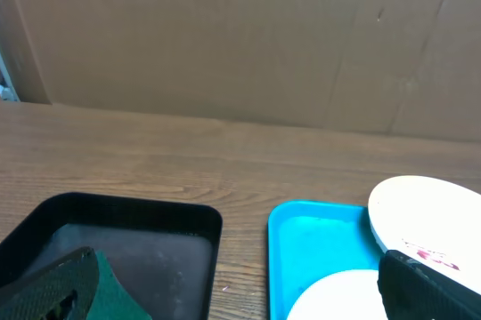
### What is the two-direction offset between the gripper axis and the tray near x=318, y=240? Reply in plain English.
It's 92 millimeters to the right and 156 millimeters down in the gripper's frame.

